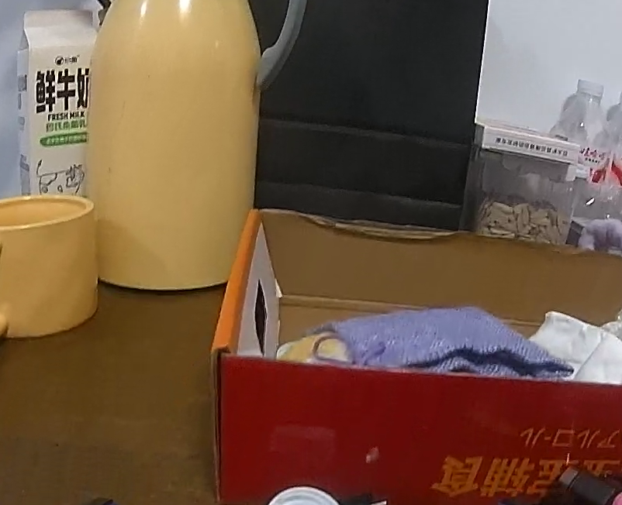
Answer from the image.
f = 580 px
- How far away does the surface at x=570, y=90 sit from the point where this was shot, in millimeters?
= 654
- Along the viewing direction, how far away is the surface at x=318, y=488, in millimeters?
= 215
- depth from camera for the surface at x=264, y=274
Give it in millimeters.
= 364
